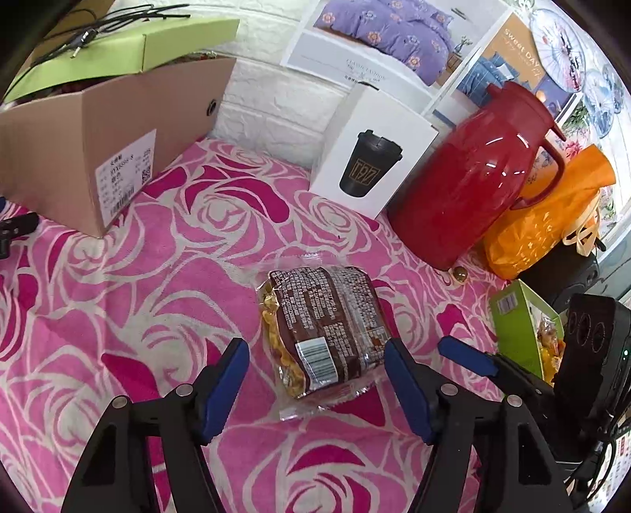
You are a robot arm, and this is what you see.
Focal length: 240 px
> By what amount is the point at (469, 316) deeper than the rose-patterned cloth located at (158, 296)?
~0.142 meters.
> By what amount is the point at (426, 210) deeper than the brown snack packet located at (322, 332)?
~0.138 meters.
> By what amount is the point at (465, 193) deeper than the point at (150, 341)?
~0.124 meters.
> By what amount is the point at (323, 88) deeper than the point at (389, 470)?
~0.118 meters.
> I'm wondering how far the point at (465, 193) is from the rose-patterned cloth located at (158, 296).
~0.329 meters.
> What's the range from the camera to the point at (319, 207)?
~0.259 meters.
